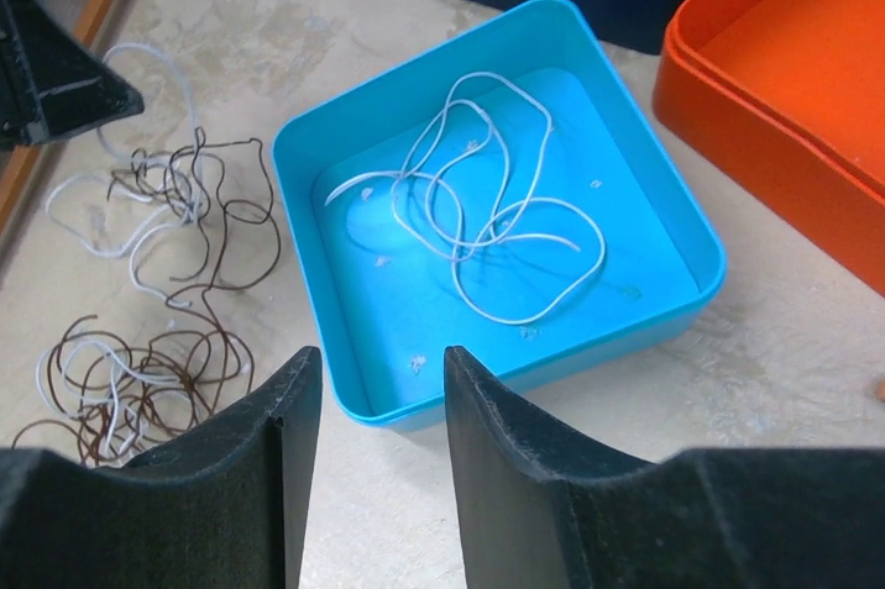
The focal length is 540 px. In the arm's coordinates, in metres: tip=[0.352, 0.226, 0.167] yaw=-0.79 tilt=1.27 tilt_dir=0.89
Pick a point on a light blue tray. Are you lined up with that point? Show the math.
Light blue tray: at (393, 314)
Going straight down, the gripper lands at: (477, 425)
Offset right in the image ~ -0.045 m
Offset up in the image ~ 0.066 m
Image right, in the arm's axes = (cos(yaw), sin(yaw)) = (cos(-0.79), sin(-0.79)) = (0.704, -0.710)
Image up, in the arm's axes = (-sin(yaw), cos(yaw)) = (0.710, 0.704)
Move = offset right * image right + offset up * image up = -0.045 * (0.704, -0.710) + 0.066 * (0.710, 0.704) = (0.015, 0.078) m
New position = tip + move = (0.352, 0.226) + (0.015, 0.078) = (0.367, 0.304) m
Length of the move = sqrt(0.015**2 + 0.078**2) = 0.079 m
Lined up (within 0.02 m)? 0.079 >= 0.02, so no
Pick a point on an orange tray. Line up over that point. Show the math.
Orange tray: at (779, 77)
Going straight down, the gripper lands at: (477, 425)
Offset right in the image ~ 0.177 m
Offset up in the image ~ 0.177 m
Image right, in the arm's axes = (cos(yaw), sin(yaw)) = (cos(-0.79), sin(-0.79)) = (0.704, -0.710)
Image up, in the arm's axes = (-sin(yaw), cos(yaw)) = (0.710, 0.704)
Move = offset right * image right + offset up * image up = 0.177 * (0.704, -0.710) + 0.177 * (0.710, 0.704) = (0.250, -0.001) m
New position = tip + move = (0.352, 0.226) + (0.250, -0.001) = (0.602, 0.225) m
Length of the move = sqrt(0.250**2 + (-0.001)**2) = 0.250 m
Lined up to begin with (within 0.02 m)? 0.250 >= 0.02, so no
